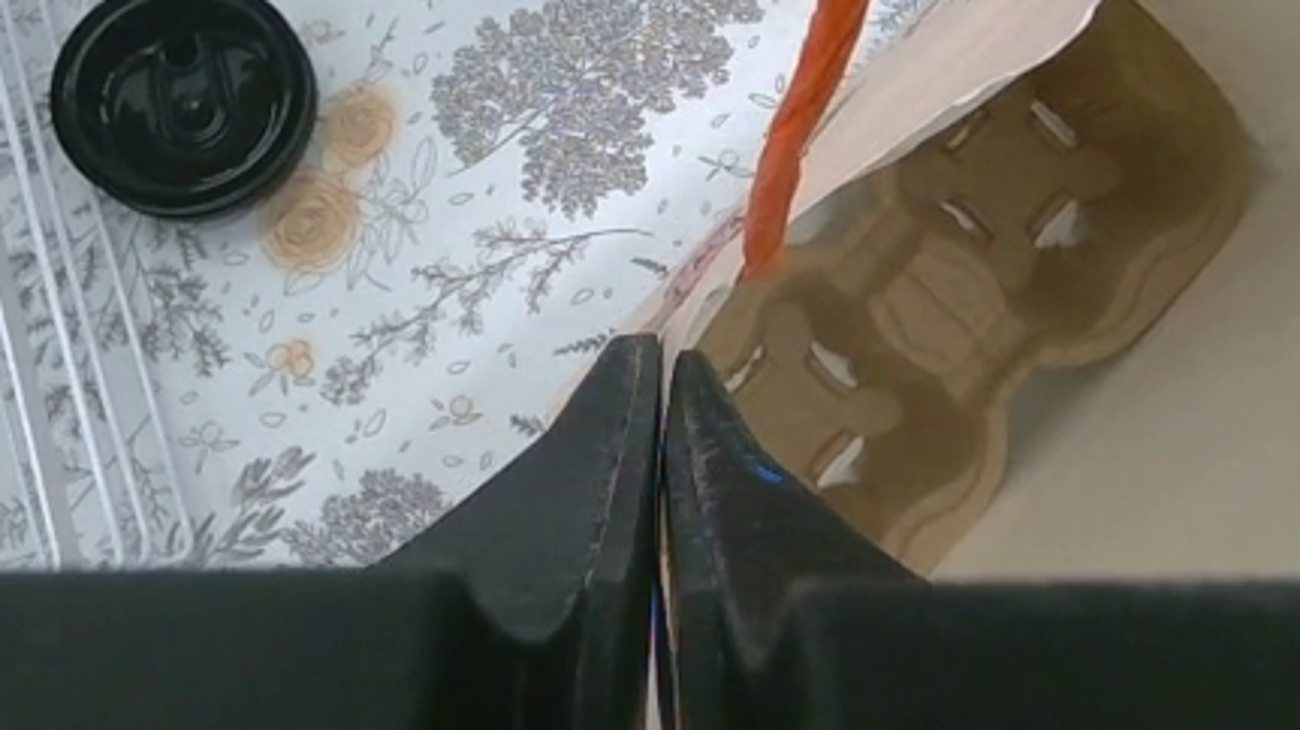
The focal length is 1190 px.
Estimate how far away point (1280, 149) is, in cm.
34.6
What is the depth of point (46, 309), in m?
0.450
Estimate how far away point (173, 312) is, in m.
0.443
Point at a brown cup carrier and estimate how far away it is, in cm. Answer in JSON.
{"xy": [1039, 230], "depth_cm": 38.8}
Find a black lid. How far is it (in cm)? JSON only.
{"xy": [182, 82], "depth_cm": 43.9}
